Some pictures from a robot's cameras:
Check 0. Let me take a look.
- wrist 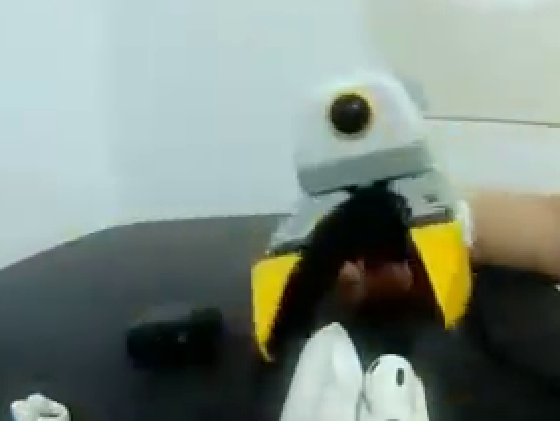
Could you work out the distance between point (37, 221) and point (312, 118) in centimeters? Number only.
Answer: 57.7
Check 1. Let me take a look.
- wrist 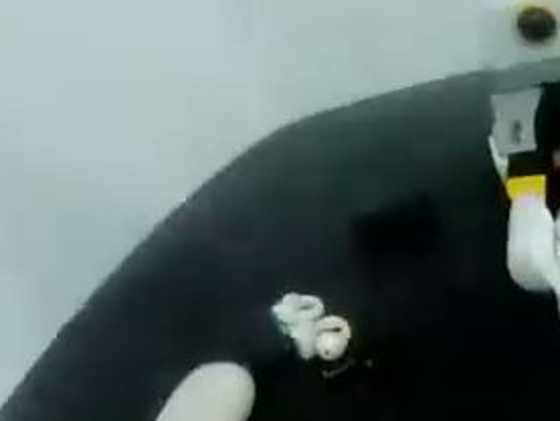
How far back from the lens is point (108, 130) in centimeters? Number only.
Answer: 60.9
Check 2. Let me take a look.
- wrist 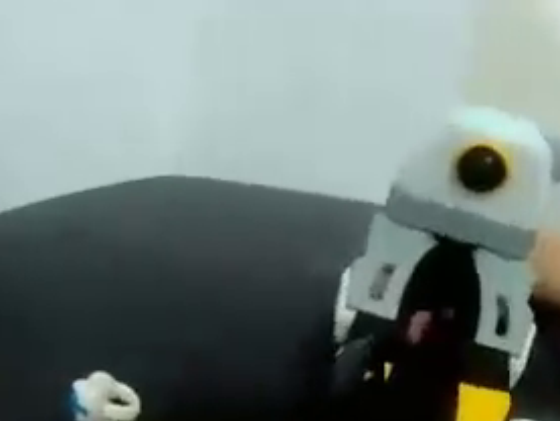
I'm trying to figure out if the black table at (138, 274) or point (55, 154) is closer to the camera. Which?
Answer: black table at (138, 274)
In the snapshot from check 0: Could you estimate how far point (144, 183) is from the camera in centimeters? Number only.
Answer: 79.7
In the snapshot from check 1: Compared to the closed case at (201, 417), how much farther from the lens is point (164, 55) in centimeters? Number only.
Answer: 51.6
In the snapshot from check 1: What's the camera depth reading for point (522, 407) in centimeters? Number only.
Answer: 12.0
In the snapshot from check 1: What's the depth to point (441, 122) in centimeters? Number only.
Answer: 44.5
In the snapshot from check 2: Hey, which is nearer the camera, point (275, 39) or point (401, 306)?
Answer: point (401, 306)
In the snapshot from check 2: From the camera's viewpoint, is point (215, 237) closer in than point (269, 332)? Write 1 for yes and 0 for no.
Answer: 0
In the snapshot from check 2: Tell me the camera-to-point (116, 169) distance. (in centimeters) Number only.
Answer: 69.5
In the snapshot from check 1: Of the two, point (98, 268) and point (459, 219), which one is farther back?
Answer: point (98, 268)
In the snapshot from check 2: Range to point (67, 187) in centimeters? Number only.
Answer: 60.7
